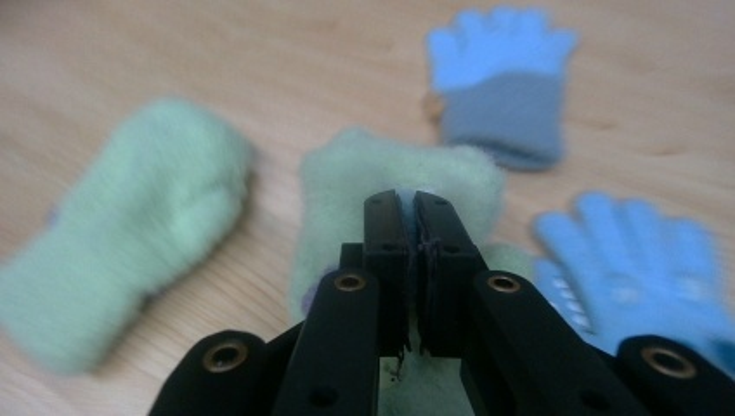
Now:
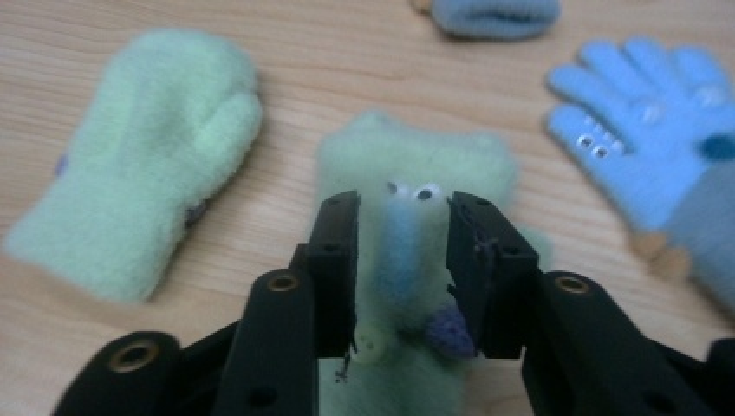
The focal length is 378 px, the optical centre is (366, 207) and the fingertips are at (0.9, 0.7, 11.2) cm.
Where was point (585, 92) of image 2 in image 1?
[567, 249]
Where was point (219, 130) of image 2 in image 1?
[194, 218]
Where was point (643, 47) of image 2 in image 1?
[641, 211]
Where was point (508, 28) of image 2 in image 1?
[508, 159]
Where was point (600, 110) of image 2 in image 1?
[576, 274]
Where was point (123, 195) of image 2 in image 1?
[90, 269]
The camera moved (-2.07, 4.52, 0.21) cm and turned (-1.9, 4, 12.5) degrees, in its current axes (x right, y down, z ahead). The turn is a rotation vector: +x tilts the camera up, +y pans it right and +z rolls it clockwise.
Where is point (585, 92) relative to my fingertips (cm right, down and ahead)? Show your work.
In image 1: (567, 249)
Lens distortion: small
Corrected for the turn = (567, 249) rotated by (1.9, -4, -12.5) degrees = (537, 195)
Parallax in y = 195 - 92 = 103 px
Pixels from centre = 195 - 207 = -12 px
Depth = (focal length * move down - pixels from centre * move ahead) / parallax = (378 * 4.52 - (-12) * 0.21) / 103 = (1708.56 - (-2.52)) / 103 = 1711.08 / 103 = 16.6 cm
Right of the camera = (x - centre x) * depth / focal length = (585 - 366) * 16.6 / 378 = 9.6 cm
Down from the camera = (y - centre y) * depth / focal length = (92 - 207) * 16.6 / 378 = -5.1 cm
Offset = (right, down, depth) - fingertips = (9.6, -5.1, 16.6) - (0.9, 0.7, 11.2) = (8.7, -5.8, 5.4) cm
Between the fingers? no
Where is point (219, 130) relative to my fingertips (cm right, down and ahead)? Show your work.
In image 1: (194, 218)
Lens distortion: small
Corrected for the turn = (194, 218) rotated by (1.9, -4, -12.5) degrees = (167, 247)
Parallax in y = 247 - 130 = 117 px
Pixels from centre = 247 - 207 = 40 px
Depth = (focal length * move down - pixels from centre * move ahead) / parallax = (378 * 4.52 - 40 * 0.21) / 117 = (1708.56 - 8.4) / 117 = 1700.16 / 117 = 14.5 cm
Right of the camera = (x - centre x) * depth / focal length = (219 - 366) * 14.5 / 378 = -5.6 cm
Down from the camera = (y - centre y) * depth / focal length = (130 - 207) * 14.5 / 378 = -3.0 cm
Offset = (right, down, depth) - fingertips = (-5.6, -3.0, 14.5) - (0.9, 0.7, 11.2) = (-6.5, -3.7, 3.3) cm
Between the fingers? no
